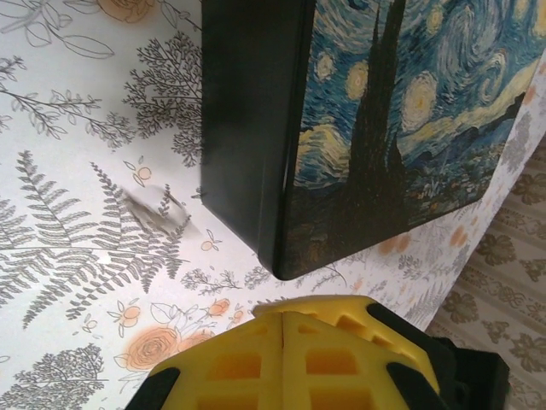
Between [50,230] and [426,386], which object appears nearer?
[426,386]

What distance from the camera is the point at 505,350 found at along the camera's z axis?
62.3 cm

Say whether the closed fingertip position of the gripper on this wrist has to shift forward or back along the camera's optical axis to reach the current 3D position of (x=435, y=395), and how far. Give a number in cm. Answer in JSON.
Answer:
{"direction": "back", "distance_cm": 4.0}

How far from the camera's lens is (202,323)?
0.272 metres

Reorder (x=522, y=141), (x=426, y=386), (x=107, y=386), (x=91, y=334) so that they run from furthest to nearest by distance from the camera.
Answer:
1. (x=522, y=141)
2. (x=107, y=386)
3. (x=91, y=334)
4. (x=426, y=386)

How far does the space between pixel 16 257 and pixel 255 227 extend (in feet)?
0.405

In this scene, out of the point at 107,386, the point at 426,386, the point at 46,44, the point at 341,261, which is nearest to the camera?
the point at 426,386

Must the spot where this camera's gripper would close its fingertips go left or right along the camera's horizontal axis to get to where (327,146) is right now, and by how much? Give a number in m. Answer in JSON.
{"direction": "right", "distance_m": 0.021}

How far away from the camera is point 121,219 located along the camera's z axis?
0.194 metres

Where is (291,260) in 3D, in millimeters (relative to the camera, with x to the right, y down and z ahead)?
(8, 27, 166)

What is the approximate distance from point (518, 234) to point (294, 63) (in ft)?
2.378

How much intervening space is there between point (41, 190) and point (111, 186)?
3.2cm

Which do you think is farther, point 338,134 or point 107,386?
point 107,386

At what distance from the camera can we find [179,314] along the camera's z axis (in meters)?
0.252

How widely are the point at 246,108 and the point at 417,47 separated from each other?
0.086 meters

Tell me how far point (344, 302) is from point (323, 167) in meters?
0.063

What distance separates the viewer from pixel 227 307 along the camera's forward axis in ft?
0.926

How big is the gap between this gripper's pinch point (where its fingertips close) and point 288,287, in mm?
235

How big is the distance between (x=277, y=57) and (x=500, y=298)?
0.725 m

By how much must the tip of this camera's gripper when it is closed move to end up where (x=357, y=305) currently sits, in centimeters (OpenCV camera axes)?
(2.7, 0.1, 2.4)

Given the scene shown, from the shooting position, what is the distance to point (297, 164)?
141 mm

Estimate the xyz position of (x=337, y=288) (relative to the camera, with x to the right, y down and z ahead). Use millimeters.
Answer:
(71, 95, 383)

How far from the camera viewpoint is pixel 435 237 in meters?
0.502

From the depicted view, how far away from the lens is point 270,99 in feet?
0.452

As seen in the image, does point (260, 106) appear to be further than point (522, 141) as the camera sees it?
No

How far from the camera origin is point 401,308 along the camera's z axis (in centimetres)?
54.0

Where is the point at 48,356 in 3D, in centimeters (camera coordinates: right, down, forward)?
(-13.9, 9.2, 20.1)
